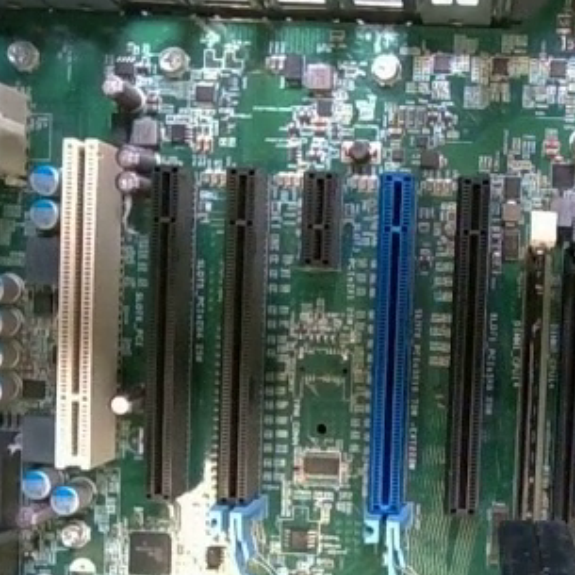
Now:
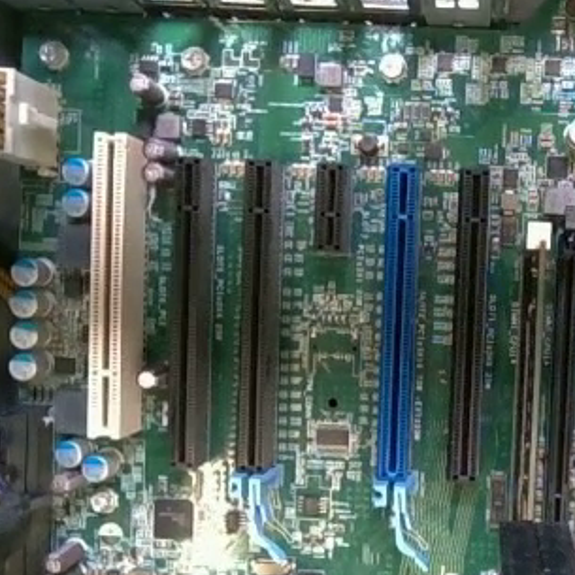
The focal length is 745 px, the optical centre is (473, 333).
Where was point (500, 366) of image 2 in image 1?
[502, 390]
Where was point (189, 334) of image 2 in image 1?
[166, 355]
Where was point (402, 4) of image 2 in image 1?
[396, 1]
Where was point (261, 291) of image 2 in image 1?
[243, 308]
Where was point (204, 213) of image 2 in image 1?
[183, 226]
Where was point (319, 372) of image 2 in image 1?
[307, 396]
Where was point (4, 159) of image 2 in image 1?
out of view
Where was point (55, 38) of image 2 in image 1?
[25, 38]
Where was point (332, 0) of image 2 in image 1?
out of view
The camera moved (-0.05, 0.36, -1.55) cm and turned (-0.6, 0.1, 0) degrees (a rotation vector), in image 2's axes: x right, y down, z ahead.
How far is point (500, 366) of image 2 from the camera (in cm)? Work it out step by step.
In image 1: (502, 390)
Lens distortion: small
Without the rotation = (502, 390) rotated by (0.6, -0.1, 0) degrees = (501, 382)
Shift in y = 382 − 366 = 16 px
Pixels from centre = 382 − 333 = 49 px
Depth = (focal length × move down − pixels from centre × move ahead) / shift = (745 × 0.36 − 49 × (-1.55)) / 16 = (268.2 − (-75.95)) / 16 = 344.15 / 16 = 21.5 cm
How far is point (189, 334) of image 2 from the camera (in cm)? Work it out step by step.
In image 1: (166, 355)
Lens distortion: small
Without the rotation = (166, 355) rotated by (0.6, -0.1, 0) degrees = (165, 347)
Shift in x = 165 − 189 = -24 px
Pixels from centre = 165 − 473 = -308 px
Depth = (focal length × move right − pixels from centre × move ahead) / shift = (745 × (-0.05) − (-308) × (-1.55)) / (-24) = (-37.25 − 477.4) / (-24) = -514.65 / (-24) = 21.4 cm
